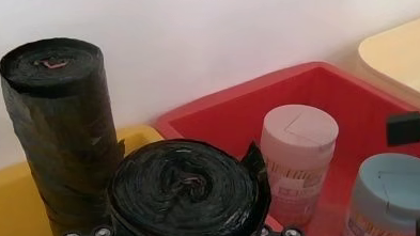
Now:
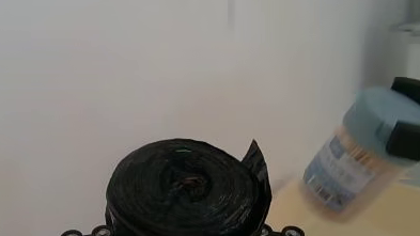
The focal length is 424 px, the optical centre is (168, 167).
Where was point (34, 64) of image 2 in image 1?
out of view
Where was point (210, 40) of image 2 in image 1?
out of view
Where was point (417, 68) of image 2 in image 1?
out of view
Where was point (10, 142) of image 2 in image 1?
out of view
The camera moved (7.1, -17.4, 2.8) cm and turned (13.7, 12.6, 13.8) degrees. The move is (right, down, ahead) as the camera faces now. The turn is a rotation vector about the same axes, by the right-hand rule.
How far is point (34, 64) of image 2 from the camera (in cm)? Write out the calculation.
In image 1: out of view, so can't triangulate
Depth by eye ≈ 26.9 cm
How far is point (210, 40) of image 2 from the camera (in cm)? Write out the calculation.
In image 1: out of view, so can't triangulate
Depth by eye ≈ 39.7 cm
